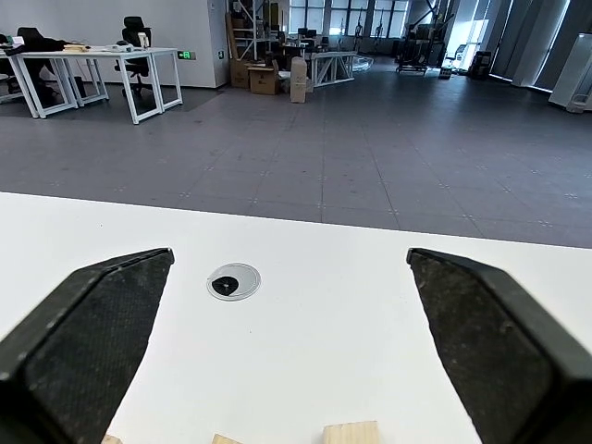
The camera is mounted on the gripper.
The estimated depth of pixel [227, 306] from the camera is 29 centimeters.
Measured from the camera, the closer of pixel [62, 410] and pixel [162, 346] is pixel [62, 410].
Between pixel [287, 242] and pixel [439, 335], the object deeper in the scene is pixel [287, 242].
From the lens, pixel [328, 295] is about 30 centimeters away.
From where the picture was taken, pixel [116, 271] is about 7 centimeters away.
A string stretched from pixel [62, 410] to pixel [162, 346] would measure 22 centimeters.
